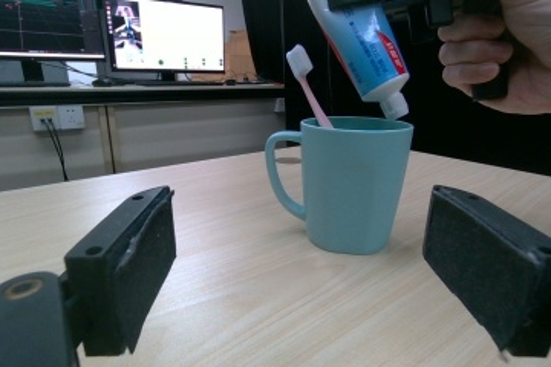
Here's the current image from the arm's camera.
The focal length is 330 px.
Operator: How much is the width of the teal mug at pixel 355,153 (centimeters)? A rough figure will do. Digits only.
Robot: 11
